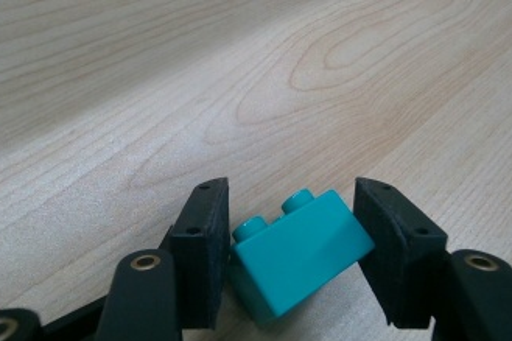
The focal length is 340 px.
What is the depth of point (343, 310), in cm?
11.0
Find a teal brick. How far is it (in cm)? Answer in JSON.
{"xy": [294, 254], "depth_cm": 7.3}
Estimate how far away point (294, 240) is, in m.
0.075
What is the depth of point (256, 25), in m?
0.150
